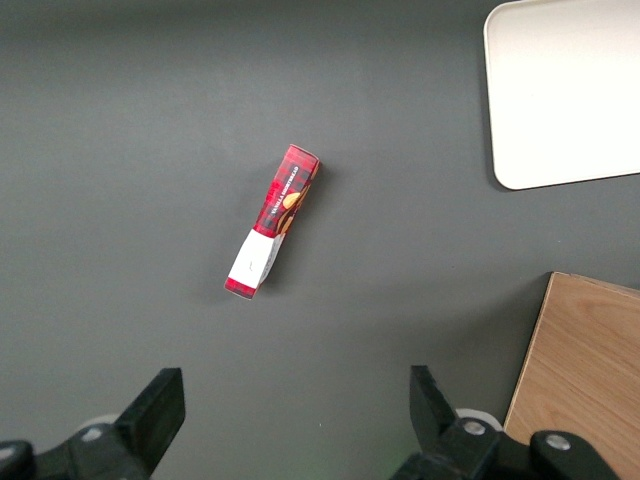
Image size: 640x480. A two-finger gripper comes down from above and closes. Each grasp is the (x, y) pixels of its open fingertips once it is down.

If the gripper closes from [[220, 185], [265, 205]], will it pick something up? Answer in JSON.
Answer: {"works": false, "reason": "finger_hits_object"}

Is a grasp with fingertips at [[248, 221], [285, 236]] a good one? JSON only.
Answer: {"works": true}

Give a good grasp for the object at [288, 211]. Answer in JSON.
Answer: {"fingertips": [[253, 213], [289, 232]]}

